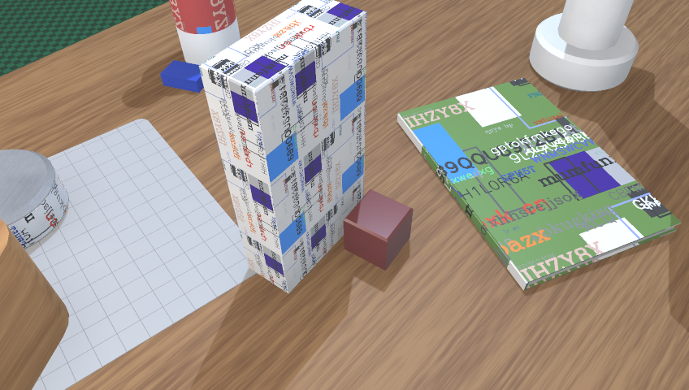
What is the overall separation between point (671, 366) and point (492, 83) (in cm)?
29.5

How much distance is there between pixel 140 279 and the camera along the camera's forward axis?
0.381 metres

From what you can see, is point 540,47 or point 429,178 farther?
point 540,47

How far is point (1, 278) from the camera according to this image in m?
0.292

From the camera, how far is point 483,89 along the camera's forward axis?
1.664 feet

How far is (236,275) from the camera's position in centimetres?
38.2

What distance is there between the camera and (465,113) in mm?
484

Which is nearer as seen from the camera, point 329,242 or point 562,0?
point 329,242

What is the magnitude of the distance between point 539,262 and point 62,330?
31.7cm

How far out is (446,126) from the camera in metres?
0.473

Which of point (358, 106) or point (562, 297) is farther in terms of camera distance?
point (562, 297)

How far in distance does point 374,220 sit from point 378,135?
0.433 feet

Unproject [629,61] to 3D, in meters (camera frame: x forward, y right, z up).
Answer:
(0.500, 0.260, 0.122)

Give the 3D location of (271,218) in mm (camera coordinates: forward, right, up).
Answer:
(317, -42, -14)

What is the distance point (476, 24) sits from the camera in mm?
603

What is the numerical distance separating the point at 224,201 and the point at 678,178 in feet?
1.187

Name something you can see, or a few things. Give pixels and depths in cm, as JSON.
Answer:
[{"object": "book", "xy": [534, 181], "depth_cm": 42.6}, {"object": "cube", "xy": [377, 229], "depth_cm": 36.4}]

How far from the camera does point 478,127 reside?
1.544 ft
